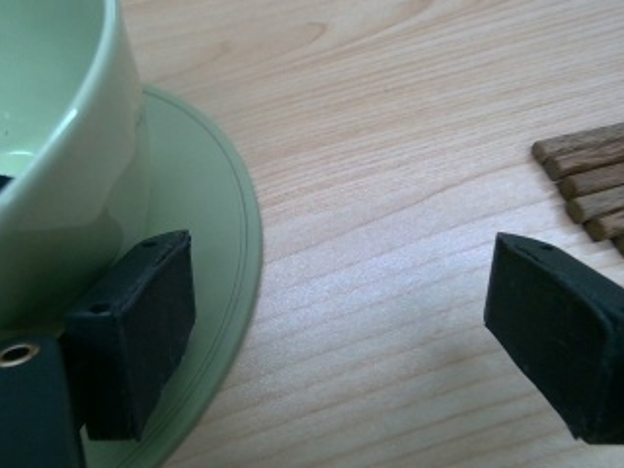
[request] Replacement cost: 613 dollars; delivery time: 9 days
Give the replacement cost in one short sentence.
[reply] The replacement cost is 613 dollars.
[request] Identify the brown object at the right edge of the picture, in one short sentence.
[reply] It is a row of brown wooden sticks laid side by side.
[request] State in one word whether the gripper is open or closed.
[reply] Open
[request] Depth estimate for the green saucer near (x=199, y=195), please. In cm, please.
[reply] 13 centimeters
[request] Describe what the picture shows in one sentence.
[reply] A robot gripper's dark jaws are over a light wooden surface, with a pale green bowl-like container on a round green base at the left and a row of brown wooden sticks at the right.
